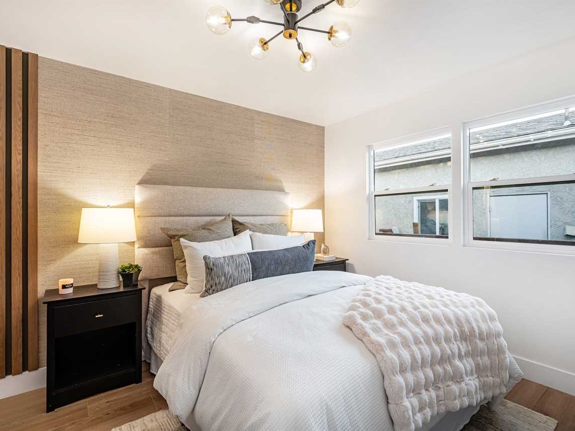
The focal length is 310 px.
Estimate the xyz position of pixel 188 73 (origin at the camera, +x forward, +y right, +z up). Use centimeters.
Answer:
(259, -83, 119)

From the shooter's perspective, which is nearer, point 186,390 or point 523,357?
point 186,390

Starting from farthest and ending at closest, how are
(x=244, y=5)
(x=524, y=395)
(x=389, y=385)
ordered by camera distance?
(x=524, y=395), (x=244, y=5), (x=389, y=385)

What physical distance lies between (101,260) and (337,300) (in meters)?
1.78

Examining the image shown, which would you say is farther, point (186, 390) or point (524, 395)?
point (524, 395)

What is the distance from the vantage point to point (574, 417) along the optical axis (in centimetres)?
192

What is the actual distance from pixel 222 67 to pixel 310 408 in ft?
7.95

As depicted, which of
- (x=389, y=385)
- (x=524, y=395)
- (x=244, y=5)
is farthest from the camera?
(x=524, y=395)

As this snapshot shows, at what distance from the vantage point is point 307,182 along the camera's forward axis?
3.95 m

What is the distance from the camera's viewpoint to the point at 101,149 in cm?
256

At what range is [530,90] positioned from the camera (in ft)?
7.72

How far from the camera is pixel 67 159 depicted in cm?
242

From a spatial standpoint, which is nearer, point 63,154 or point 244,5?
point 244,5

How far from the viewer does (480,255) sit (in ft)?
8.65

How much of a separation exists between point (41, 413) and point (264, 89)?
9.80 feet

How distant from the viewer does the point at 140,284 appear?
2476mm

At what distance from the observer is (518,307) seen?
2415 millimetres

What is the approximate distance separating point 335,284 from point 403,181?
70.1 inches

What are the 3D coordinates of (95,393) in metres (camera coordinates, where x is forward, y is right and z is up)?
(2.17, -1.35, -1.26)

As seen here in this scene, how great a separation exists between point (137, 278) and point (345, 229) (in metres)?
2.40

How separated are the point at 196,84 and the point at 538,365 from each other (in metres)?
3.63

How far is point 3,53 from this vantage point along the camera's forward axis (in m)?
2.18

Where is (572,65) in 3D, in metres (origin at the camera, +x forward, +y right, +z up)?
(2.17, 2.03, 1.07)
